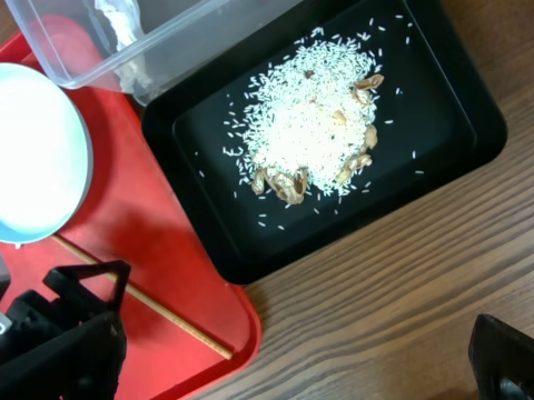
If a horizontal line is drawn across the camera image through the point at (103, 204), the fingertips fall below it.
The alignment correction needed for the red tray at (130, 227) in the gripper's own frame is 0.176 m left and 0.112 m down.
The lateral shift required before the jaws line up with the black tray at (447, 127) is 0.132 m right.
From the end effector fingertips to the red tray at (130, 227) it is 0.332 m.
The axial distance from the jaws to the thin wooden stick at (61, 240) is 0.262 m.
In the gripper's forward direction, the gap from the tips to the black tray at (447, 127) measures 0.245 m.
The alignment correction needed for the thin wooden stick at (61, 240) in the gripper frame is 0.258 m left and 0.132 m down.
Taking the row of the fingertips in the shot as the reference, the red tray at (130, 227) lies above it.
